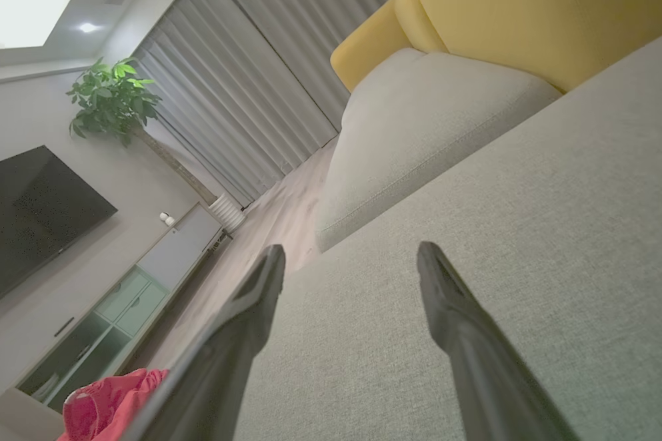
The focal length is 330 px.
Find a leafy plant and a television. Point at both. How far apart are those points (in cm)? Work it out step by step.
Leafy plant: at (110, 93), depth ≈ 289.9 cm
Television: at (7, 215), depth ≈ 203.3 cm
Gap across the image ≈ 113.4 cm
Depth gap = 289.9 - 203.3 = 86.6 cm
Straight-line distance = √(gap across the image² + depth gap²) = √(113.4² + 86.6²) = 142.7 cm
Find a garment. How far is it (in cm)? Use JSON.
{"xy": [101, 408], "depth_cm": 45.7}
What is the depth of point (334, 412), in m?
0.243
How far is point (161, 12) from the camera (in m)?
3.242
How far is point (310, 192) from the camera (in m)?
2.591
